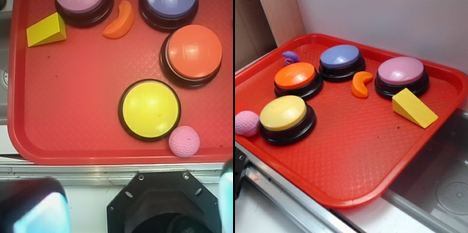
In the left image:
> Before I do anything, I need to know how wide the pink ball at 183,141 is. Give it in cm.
Around 4.2 cm.
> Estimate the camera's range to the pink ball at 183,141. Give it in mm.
Around 264 mm.
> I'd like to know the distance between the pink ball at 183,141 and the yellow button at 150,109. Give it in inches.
Around 2.4 in.
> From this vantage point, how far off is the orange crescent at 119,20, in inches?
Around 10.9 in.
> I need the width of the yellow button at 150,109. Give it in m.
Around 0.083 m.
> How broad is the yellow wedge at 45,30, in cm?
Around 3.4 cm.
